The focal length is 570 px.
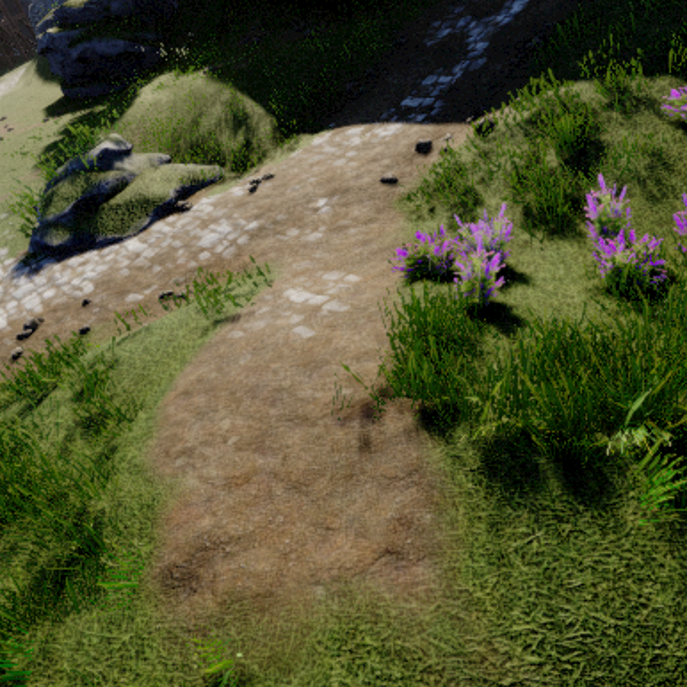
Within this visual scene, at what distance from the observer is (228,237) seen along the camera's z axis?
9.87 meters

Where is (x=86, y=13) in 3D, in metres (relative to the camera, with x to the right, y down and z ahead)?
(-11.69, -14.98, 24.86)

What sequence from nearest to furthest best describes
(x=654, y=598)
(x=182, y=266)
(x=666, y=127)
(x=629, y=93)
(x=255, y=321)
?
(x=654, y=598), (x=255, y=321), (x=666, y=127), (x=629, y=93), (x=182, y=266)

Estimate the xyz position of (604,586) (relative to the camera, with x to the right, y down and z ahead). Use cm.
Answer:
(140, 130, 317)

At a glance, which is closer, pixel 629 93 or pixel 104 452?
pixel 104 452

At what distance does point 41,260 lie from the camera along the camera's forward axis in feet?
38.5

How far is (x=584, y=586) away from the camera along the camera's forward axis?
3.20 metres

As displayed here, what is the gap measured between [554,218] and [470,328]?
2498 mm

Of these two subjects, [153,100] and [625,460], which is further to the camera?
[153,100]

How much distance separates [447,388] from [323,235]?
5262 mm

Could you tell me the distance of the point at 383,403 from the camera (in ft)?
15.2

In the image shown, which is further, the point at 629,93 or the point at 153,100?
the point at 153,100

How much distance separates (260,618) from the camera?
141 inches

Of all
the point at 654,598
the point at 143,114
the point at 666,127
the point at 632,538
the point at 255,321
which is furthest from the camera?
the point at 143,114

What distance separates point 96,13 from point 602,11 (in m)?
23.7

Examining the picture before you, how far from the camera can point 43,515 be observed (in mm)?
4578

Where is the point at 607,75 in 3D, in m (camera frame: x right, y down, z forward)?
(3.58, -3.65, 7.68)

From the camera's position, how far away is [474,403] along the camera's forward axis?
174 inches

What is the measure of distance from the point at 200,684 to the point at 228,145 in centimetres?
1261

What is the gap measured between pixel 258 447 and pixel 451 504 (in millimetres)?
1660

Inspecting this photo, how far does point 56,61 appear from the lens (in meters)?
26.4

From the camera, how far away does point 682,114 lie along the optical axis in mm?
6903

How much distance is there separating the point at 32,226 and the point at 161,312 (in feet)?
20.5
